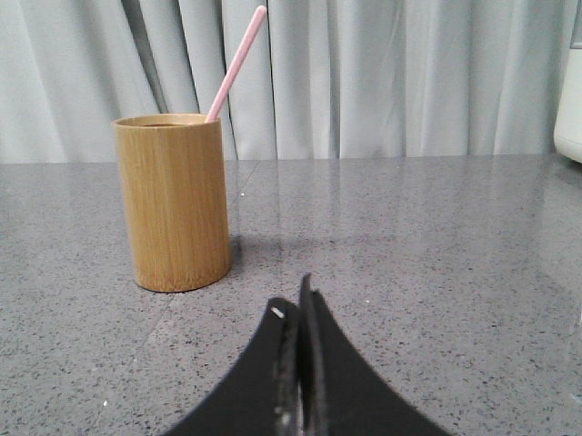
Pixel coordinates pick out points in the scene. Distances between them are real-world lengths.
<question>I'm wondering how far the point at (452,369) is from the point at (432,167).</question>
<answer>48.1cm.</answer>
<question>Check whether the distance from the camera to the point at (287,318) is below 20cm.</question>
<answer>Yep.</answer>
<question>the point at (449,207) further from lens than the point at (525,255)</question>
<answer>Yep.</answer>
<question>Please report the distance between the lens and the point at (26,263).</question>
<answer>41.8cm.</answer>
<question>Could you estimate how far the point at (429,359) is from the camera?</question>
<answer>26.8cm.</answer>
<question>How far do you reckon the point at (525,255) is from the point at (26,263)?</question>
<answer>44.8cm.</answer>
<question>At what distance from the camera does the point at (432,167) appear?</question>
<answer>69.5cm.</answer>
